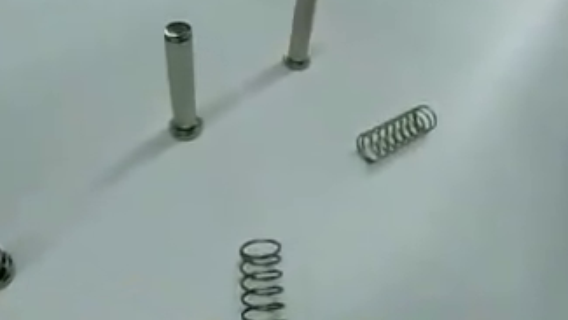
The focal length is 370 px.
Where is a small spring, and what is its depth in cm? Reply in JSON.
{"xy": [263, 315], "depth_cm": 12.6}
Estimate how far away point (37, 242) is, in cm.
13.2
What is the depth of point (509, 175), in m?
0.183
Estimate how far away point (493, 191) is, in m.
0.174
